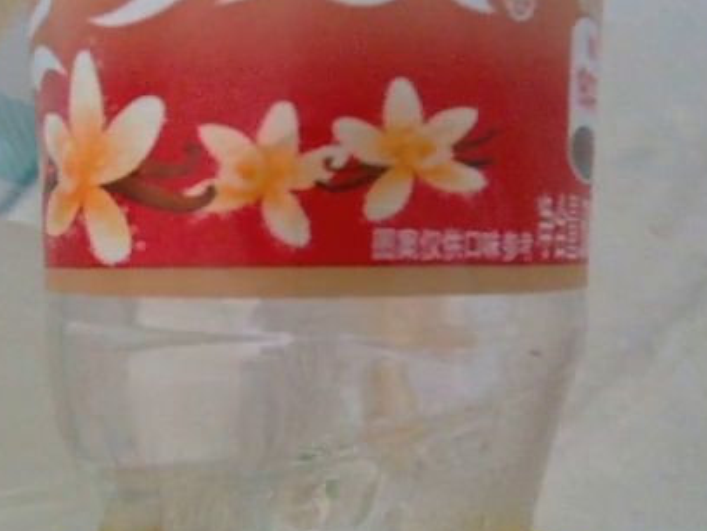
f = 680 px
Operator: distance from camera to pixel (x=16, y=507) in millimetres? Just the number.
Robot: 242
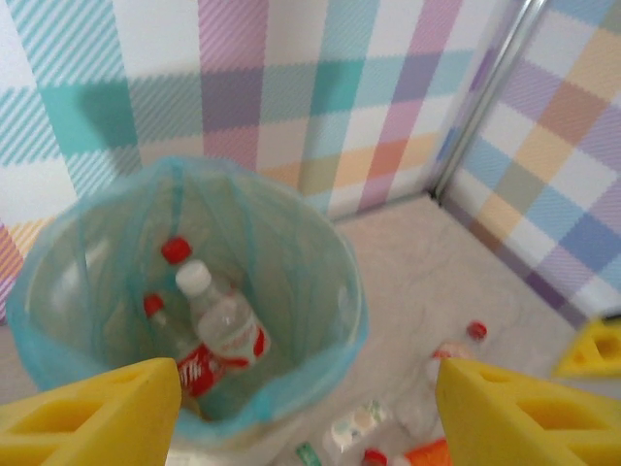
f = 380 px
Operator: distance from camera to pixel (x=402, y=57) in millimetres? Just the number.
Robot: 629
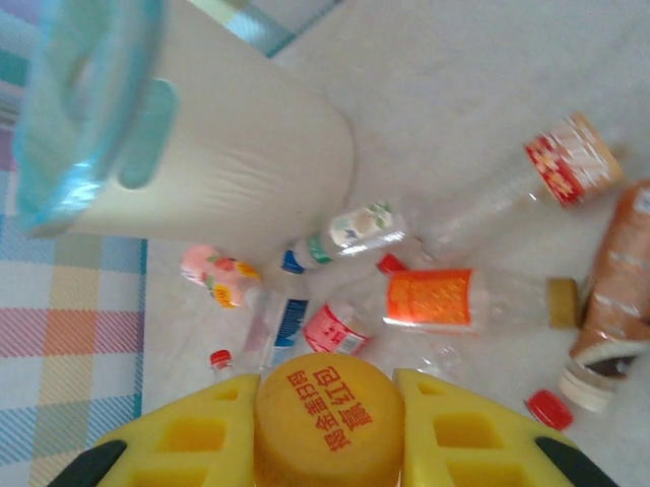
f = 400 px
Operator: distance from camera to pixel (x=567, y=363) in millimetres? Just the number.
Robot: 302
